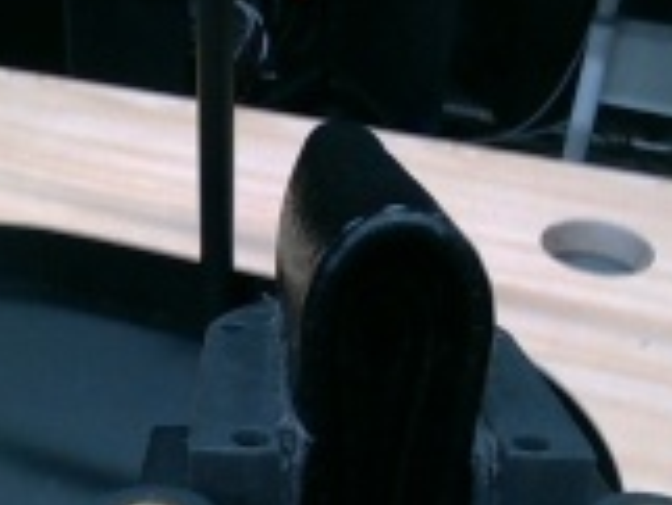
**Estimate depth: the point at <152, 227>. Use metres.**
0.42m

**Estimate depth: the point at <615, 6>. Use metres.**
1.59m

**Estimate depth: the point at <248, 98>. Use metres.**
1.93m

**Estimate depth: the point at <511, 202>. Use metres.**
0.46m

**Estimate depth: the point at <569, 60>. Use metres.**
1.94m

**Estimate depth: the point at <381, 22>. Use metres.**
1.72m

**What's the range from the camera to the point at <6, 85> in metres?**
0.58m

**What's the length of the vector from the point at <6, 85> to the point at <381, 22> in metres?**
1.22m

